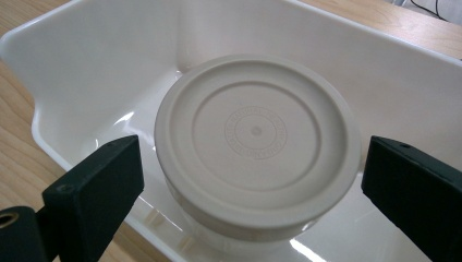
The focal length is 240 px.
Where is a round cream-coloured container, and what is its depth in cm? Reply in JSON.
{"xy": [256, 147], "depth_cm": 9.2}
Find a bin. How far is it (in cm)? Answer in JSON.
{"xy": [82, 66], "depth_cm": 14.9}
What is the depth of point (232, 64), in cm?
11.1
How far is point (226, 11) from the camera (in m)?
0.175
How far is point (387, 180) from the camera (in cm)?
8.0
